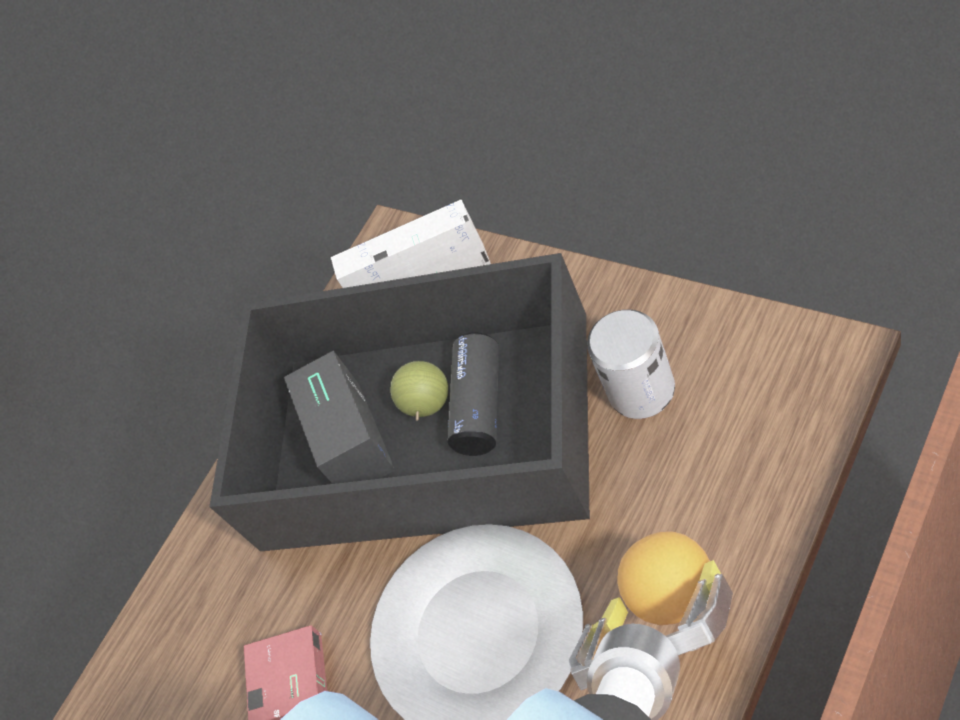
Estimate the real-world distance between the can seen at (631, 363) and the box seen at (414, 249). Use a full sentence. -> Taking depth into account, the can seen at (631, 363) and the box seen at (414, 249) are 0.34 metres apart.
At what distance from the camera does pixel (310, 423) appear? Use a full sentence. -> In this image, the depth of pixel (310, 423) is roughly 1.31 metres.
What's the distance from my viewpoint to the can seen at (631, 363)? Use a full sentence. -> From the viewpoint of this photo, the can seen at (631, 363) is 1.19 metres away.
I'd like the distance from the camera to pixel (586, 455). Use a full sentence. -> From where the picture was taken, pixel (586, 455) is about 1.26 metres away.
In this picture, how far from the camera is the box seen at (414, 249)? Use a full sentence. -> In this image, the depth of the box seen at (414, 249) is roughly 1.40 metres.
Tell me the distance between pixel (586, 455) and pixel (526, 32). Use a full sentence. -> Going straight from pixel (586, 455) to pixel (526, 32) covers 1.59 metres.
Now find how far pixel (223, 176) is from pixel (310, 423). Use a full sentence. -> The segment joining pixel (310, 423) and pixel (223, 176) has a length of 1.50 metres.
